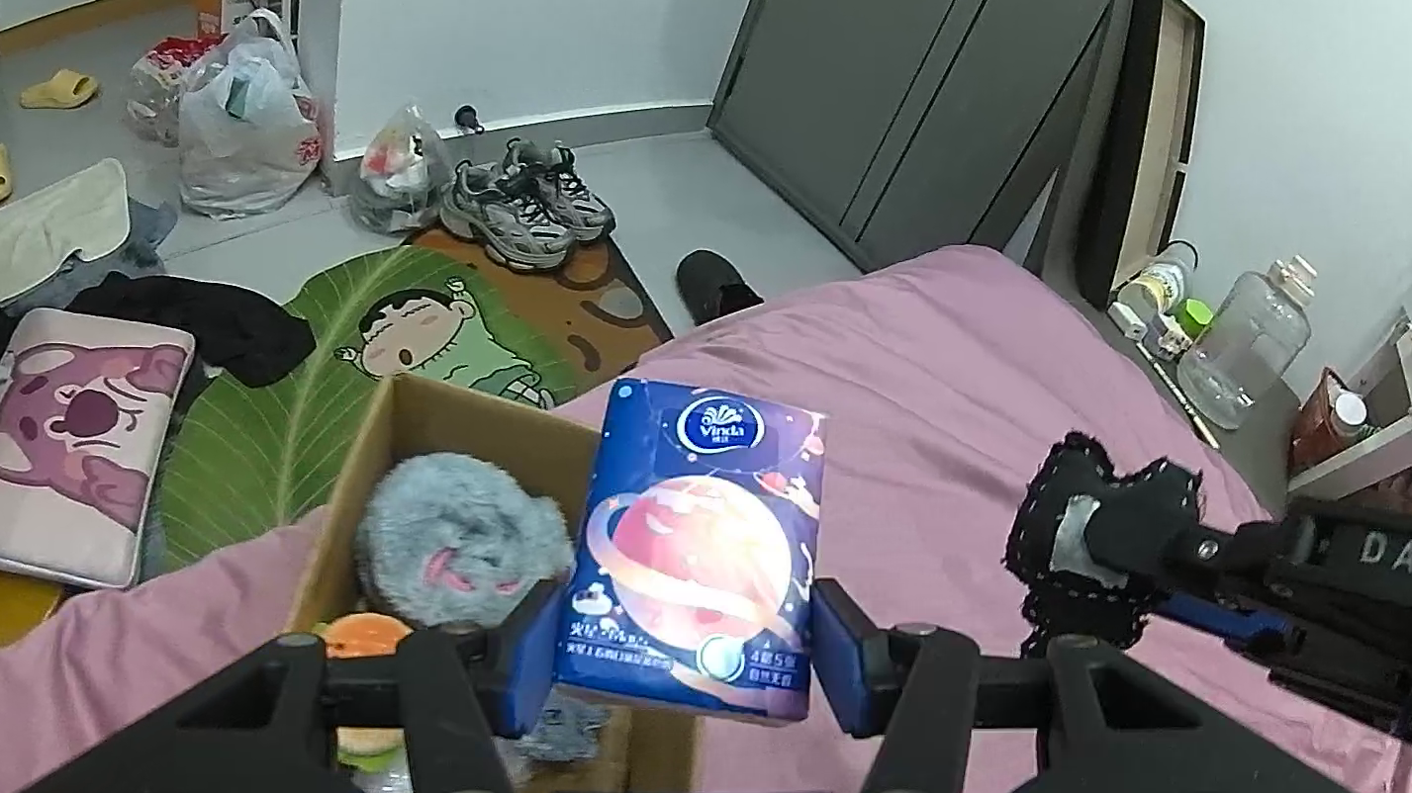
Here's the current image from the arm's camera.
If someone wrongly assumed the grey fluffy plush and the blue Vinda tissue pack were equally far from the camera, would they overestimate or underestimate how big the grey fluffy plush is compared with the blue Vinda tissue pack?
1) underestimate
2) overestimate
1)
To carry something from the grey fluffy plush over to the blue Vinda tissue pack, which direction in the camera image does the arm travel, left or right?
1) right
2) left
1)
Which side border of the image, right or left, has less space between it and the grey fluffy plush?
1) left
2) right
1)
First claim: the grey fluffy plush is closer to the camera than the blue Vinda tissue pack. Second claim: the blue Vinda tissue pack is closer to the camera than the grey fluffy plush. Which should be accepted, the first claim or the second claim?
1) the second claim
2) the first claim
1)
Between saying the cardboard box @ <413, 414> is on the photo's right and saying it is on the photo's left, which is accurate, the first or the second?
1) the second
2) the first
1)
